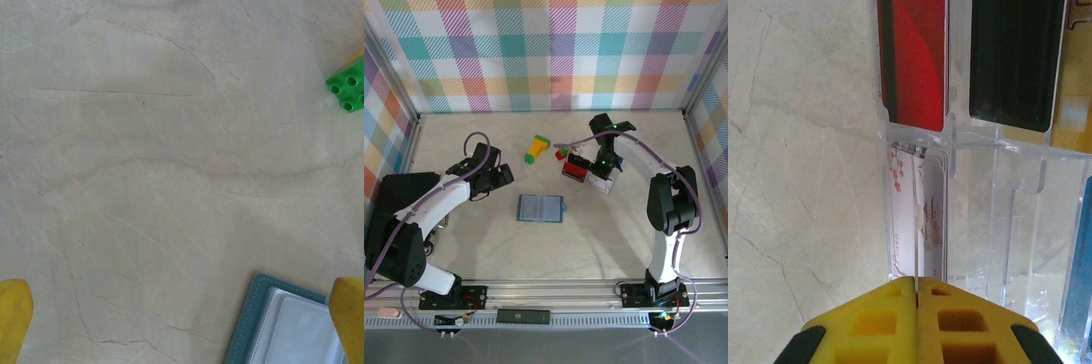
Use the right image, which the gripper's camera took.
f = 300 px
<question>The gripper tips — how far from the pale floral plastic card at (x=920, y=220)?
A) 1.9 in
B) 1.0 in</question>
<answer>A</answer>
